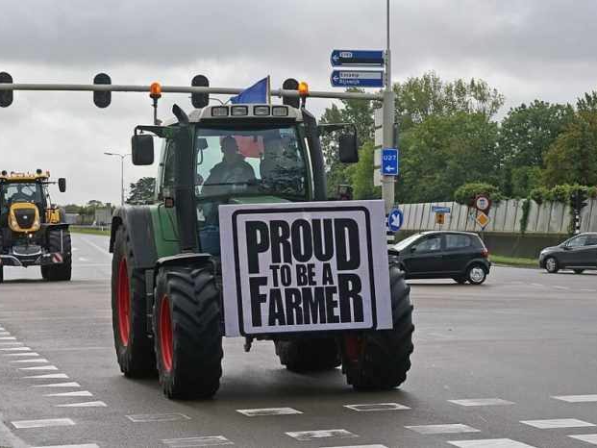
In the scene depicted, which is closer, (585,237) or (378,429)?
(378,429)

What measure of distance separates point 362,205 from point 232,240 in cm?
115

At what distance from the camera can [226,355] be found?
15.5 metres

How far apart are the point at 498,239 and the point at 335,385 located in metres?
55.4

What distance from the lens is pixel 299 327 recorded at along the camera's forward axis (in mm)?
11321

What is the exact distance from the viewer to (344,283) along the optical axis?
11464 mm

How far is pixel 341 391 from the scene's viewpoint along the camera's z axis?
39.2 feet

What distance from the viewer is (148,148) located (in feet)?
40.6

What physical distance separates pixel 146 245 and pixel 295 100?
63.8 feet

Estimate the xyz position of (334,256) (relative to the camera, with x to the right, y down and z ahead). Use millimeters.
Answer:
(300, 272, 11512)

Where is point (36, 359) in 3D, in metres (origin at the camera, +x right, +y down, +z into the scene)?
(-2.90, 1.49, 15.16)

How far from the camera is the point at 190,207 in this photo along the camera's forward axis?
41.1 ft

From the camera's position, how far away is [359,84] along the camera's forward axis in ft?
109

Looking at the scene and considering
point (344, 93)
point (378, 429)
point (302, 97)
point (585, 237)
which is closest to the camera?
point (378, 429)

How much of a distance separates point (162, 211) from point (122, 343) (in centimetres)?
175

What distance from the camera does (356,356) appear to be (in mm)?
12244

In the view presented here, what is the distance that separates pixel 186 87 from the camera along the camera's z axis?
1254 inches

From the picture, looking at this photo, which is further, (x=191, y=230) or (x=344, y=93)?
(x=344, y=93)

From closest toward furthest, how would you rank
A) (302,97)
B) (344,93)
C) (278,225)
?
(278,225) < (302,97) < (344,93)

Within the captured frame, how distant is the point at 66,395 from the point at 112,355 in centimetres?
386

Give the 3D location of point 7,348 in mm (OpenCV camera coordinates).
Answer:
(-3507, 1499, 16492)

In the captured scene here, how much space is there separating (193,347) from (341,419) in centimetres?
152
